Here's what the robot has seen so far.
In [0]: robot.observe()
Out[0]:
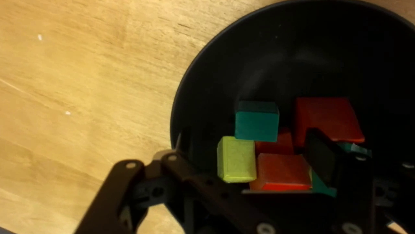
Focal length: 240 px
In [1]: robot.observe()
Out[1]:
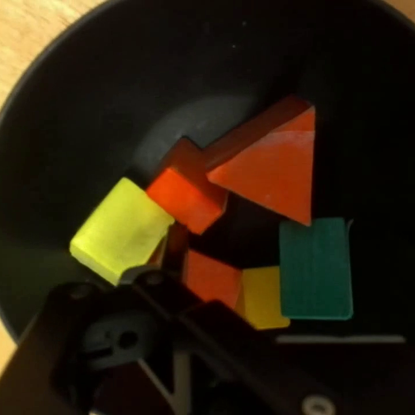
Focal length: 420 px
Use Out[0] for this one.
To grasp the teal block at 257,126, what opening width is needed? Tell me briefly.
Something like 1.3 inches.

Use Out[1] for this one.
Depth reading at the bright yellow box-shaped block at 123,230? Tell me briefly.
6.5 inches or so.

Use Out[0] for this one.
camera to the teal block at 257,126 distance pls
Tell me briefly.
7.4 inches, roughly.

